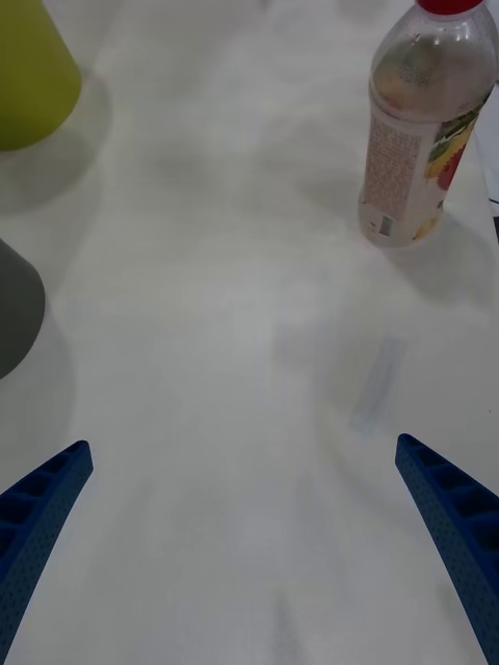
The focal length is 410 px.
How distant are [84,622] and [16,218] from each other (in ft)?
1.337

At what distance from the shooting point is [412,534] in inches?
11.29

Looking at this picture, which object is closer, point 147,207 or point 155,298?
point 155,298

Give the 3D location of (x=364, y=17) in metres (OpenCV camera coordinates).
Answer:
(0.126, -0.343, 0.437)

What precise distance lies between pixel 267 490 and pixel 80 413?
0.599ft

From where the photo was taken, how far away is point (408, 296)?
1.109ft

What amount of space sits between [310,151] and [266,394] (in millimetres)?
243

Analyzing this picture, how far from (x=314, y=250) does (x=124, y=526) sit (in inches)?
11.20

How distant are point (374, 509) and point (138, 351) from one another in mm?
236

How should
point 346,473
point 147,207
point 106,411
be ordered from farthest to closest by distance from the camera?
point 147,207, point 106,411, point 346,473

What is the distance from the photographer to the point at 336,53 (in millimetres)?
431

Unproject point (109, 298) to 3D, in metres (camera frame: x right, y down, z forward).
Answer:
(-0.135, -0.035, 0.399)

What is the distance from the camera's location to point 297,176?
395 millimetres

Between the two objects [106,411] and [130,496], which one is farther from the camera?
[106,411]

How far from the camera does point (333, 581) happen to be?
11.35 inches

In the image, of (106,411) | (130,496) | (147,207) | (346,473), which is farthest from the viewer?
(147,207)

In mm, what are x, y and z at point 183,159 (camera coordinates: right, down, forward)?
(-68, -186, 431)

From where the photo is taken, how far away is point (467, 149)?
14.43 inches

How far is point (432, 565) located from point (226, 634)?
6.10 inches

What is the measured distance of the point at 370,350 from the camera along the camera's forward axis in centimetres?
33.1

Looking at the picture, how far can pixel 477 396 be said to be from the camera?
30.5 cm

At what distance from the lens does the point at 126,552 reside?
1.065 ft

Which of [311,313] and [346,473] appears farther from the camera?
[311,313]
